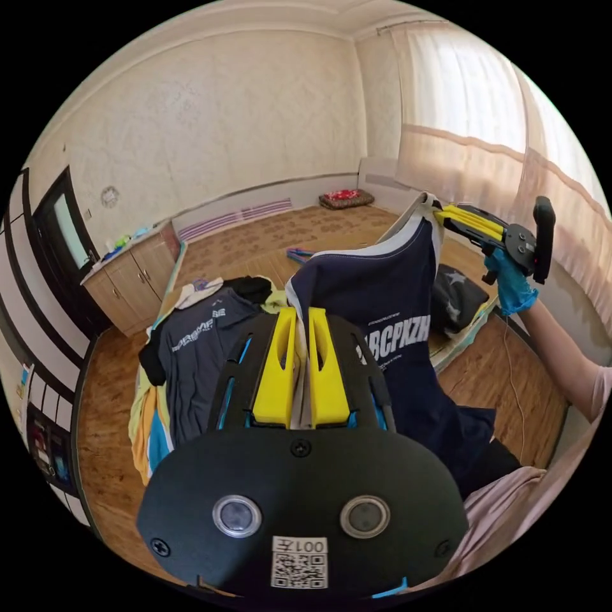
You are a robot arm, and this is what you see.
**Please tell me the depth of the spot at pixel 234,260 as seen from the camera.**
About 119.2 centimetres from the camera.

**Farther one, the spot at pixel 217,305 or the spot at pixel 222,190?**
Probably the spot at pixel 222,190.

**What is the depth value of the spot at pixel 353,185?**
The depth is 205.0 centimetres.

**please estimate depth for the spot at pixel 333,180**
It's roughly 192.1 centimetres from the lens.

